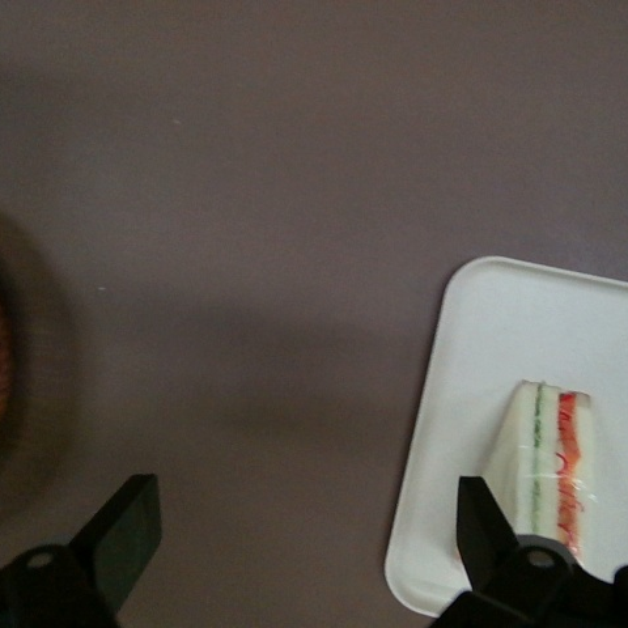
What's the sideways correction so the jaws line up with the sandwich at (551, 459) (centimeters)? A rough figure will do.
Right 14 centimeters.
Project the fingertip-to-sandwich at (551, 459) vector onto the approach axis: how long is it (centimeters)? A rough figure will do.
About 15 centimeters.
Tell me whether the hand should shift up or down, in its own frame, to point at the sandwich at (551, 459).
Down.
